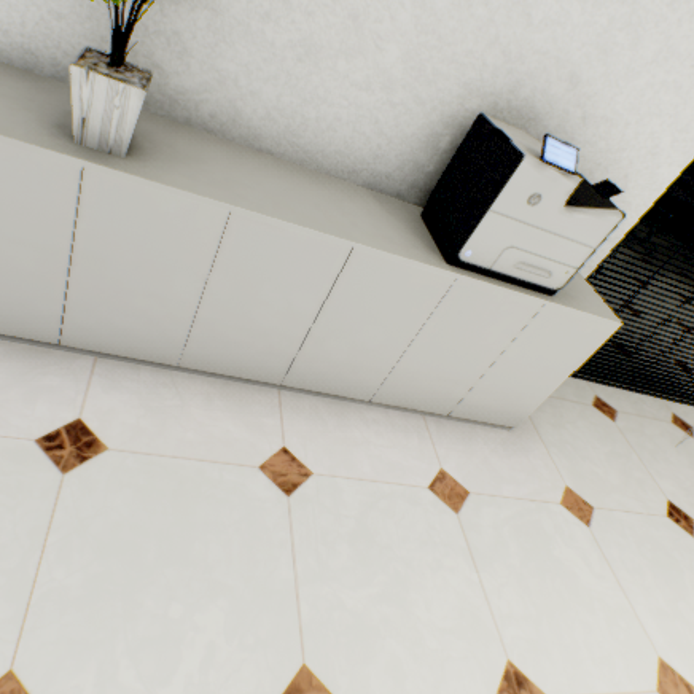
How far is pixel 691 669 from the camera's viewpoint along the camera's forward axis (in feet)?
7.03

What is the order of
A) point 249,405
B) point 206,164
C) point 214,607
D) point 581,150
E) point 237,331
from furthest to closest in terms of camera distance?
point 581,150, point 249,405, point 237,331, point 206,164, point 214,607

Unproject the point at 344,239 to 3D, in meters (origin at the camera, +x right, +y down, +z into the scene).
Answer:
(-0.01, -0.37, 1.72)

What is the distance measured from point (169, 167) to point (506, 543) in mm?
1940

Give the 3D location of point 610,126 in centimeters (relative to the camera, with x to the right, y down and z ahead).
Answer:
(110, -93, 217)

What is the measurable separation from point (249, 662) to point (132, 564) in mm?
428

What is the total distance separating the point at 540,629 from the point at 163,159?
212cm

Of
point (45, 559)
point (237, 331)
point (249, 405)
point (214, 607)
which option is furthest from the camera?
point (249, 405)

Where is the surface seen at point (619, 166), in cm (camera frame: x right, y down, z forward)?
(121, -81, 231)

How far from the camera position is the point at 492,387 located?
2440mm

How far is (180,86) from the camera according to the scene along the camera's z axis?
175cm

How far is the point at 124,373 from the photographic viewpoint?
193 cm

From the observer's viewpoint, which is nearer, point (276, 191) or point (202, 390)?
point (276, 191)

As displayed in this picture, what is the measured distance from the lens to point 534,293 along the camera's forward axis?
2.09m

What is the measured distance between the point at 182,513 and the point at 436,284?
1203 mm

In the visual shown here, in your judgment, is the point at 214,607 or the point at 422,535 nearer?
the point at 214,607

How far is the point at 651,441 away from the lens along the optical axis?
3338 millimetres

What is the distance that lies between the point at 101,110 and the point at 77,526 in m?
1.20

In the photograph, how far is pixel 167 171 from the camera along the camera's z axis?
1544mm

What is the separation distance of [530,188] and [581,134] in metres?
0.65

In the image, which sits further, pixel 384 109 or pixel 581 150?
pixel 581 150

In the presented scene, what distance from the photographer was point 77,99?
4.39 ft

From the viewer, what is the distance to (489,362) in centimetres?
231
